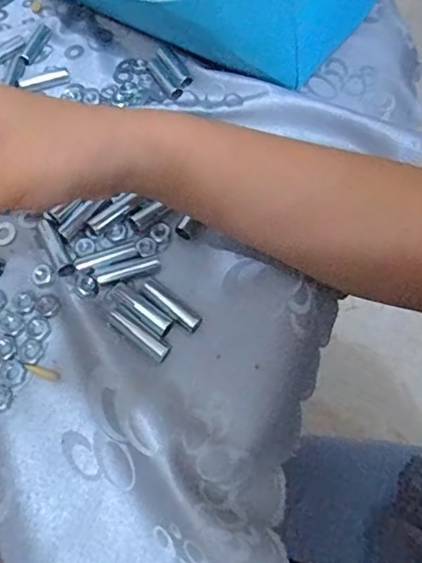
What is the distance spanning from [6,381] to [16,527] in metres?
0.07

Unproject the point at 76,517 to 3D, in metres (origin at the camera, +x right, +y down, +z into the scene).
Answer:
(-0.066, 0.110, 0.266)

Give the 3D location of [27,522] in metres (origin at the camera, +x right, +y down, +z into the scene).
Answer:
(-0.089, 0.112, 0.263)

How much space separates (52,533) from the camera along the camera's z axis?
0.26 m

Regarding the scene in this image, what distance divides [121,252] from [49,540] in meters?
0.15

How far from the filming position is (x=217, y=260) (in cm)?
32.7

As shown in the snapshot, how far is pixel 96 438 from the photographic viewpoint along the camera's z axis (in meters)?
0.28

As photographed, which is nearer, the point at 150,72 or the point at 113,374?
the point at 113,374

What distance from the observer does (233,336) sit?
1.010ft

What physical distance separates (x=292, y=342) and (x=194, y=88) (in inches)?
7.76

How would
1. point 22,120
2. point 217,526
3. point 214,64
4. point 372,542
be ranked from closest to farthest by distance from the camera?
point 22,120
point 217,526
point 214,64
point 372,542

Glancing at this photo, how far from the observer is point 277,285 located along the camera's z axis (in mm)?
323

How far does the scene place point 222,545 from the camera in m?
0.26

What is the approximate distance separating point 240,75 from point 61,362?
0.789 ft

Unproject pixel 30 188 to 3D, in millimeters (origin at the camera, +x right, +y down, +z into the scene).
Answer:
(-79, -40, 216)

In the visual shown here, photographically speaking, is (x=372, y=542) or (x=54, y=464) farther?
(x=372, y=542)

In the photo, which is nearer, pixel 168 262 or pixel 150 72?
pixel 168 262

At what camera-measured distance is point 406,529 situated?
0.43 meters

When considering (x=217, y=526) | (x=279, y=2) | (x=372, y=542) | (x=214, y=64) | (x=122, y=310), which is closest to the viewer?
(x=217, y=526)

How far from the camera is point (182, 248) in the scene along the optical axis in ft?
1.08

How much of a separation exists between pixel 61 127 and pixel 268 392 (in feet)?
0.58

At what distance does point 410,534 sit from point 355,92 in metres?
0.32

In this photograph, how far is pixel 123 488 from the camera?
0.888 feet
